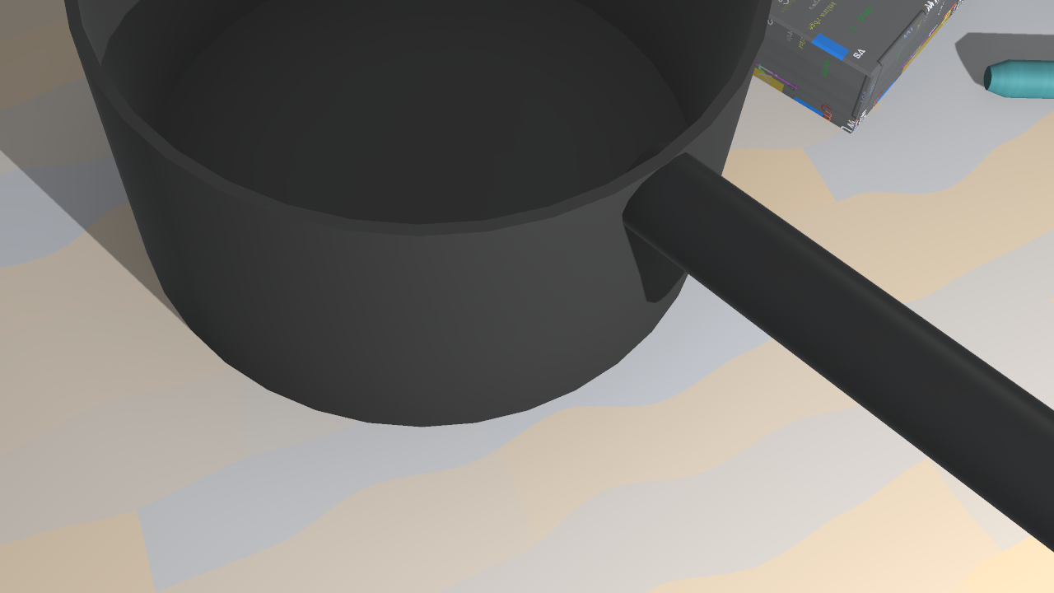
The spot at pixel (328, 63) sits 471 millimeters from the camera.
From the lens, the spot at pixel (360, 380) is about 392 millimeters away.
The segment joining the spot at pixel (328, 63) and the spot at pixel (308, 20) has a length of 18 millimeters.
The range from the camera to the spot at pixel (308, 20) is 479 millimeters.
Relative to the camera, the spot at pixel (670, 107) sits at a depth of 468 millimeters.
